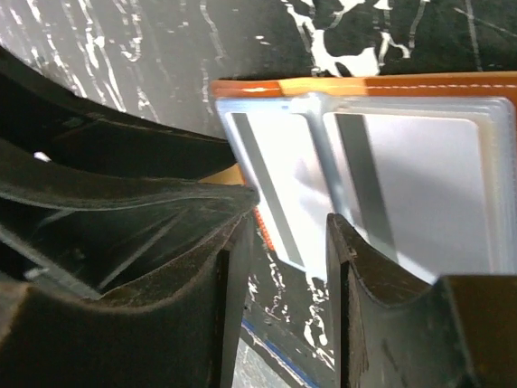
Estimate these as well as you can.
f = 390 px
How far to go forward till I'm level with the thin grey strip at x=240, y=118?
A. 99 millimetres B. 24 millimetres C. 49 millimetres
C
